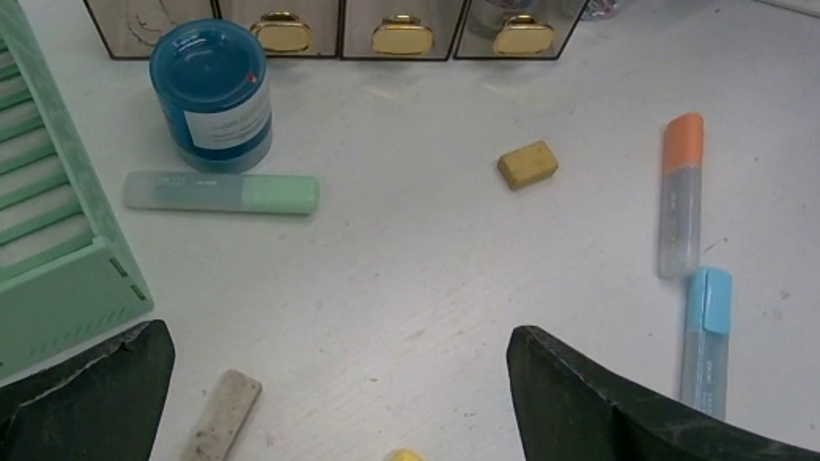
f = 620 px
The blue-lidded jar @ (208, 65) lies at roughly 33.7 centimeters from the camera.
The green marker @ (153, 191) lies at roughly 37.6 centimeters from the camera.
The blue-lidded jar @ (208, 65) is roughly 5.9 centimeters across.
